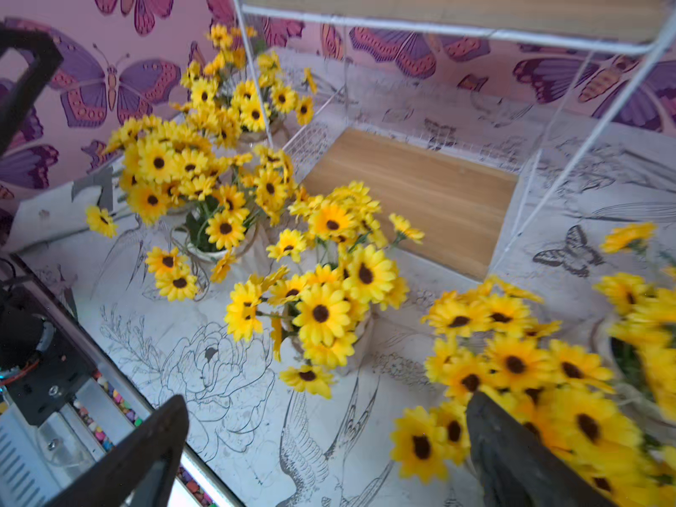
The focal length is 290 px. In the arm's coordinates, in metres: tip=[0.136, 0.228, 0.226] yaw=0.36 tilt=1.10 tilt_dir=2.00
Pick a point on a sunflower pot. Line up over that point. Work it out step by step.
Sunflower pot: at (637, 405)
Going straight down, the gripper lands at: (358, 450)
Error right in the picture ~ 0.209 m
Error up in the picture ~ 0.024 m
Picture right, in the arm's axes = (cos(yaw), sin(yaw)) = (cos(0.36), sin(0.36)) = (0.936, 0.352)
Picture up, in the arm's axes = (-sin(yaw), cos(yaw)) = (-0.352, 0.936)
Move = error right * picture right + error up * picture up = 0.209 * (0.936, 0.352) + 0.024 * (-0.352, 0.936) = (0.187, 0.096) m
Target = tip + move = (0.136, 0.228) + (0.187, 0.096) = (0.323, 0.324) m
Length of the move = sqrt(0.187**2 + 0.096**2) = 0.210 m
Lined up to begin with (within 0.02 m)? 0.210 >= 0.02, so no
